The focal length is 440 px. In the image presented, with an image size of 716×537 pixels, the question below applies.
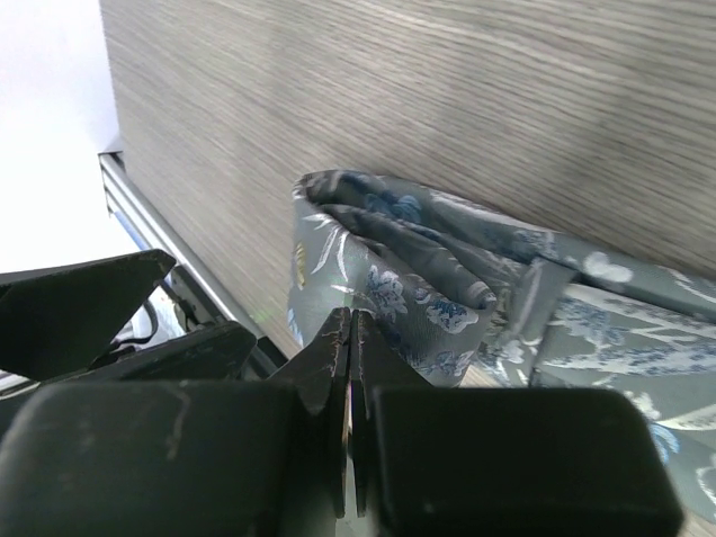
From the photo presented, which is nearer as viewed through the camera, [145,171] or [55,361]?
[55,361]

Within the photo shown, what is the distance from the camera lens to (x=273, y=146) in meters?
0.241

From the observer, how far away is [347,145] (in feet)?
0.646

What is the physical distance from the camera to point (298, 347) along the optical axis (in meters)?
0.294

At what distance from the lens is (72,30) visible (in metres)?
0.426

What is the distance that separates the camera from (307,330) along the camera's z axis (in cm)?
16.4

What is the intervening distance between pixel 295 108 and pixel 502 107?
11.3cm

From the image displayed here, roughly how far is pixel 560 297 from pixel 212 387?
0.119 meters

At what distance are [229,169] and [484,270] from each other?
200 mm

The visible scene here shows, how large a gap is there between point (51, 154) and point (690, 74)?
576 millimetres

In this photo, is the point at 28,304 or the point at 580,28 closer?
the point at 580,28

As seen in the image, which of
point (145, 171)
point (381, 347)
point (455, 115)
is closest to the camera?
point (381, 347)

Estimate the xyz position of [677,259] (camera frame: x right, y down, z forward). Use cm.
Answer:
(8.4, -0.2, 11.5)

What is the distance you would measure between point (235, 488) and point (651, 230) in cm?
12.3

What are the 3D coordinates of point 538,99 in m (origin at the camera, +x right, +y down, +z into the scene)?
(0.053, -0.050, 0.129)

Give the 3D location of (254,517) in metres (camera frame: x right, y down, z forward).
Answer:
(-0.009, 0.023, 0.040)

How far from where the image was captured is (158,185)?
1.310 feet

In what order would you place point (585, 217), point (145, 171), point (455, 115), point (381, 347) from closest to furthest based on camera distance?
point (381, 347) < point (585, 217) < point (455, 115) < point (145, 171)

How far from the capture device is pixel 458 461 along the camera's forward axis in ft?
0.106

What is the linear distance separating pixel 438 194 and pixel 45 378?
0.624ft

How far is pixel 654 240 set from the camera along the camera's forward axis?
11.8 cm

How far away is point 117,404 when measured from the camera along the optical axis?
1.34 inches
